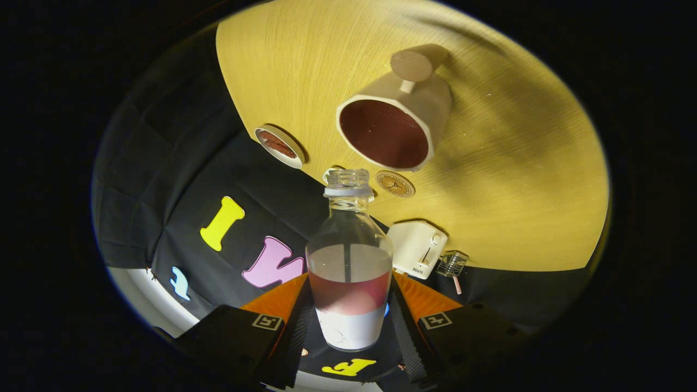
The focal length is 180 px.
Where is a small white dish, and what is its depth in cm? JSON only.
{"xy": [279, 146], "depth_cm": 55.6}
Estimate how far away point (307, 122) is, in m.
0.371
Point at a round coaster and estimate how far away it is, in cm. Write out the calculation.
Location: (395, 184)
Edges: (375, 176), (415, 191)
Apparent size = √((415 - 375)² + (191 - 176)²) = 43 px
Actual size ≈ 10.9 cm
Distance = focal length × actual size / apparent size = 180 × 10.9 / 43 = 45.6 cm
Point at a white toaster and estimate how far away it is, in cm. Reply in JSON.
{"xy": [416, 247], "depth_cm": 44.3}
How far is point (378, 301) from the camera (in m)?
0.108
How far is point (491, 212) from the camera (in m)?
0.314
